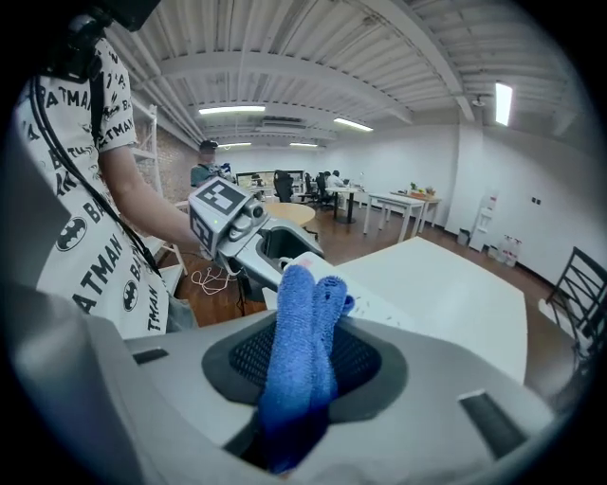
- more distant of pixel [352, 147] / pixel [205, 271]: pixel [352, 147]
- range to pixel [369, 251]: 2.04 meters
- range to pixel [418, 194]: 2.43 meters
- front-most of pixel [192, 289], pixel [281, 138]: pixel [192, 289]
- camera depth of pixel [351, 334]: 0.06 meters
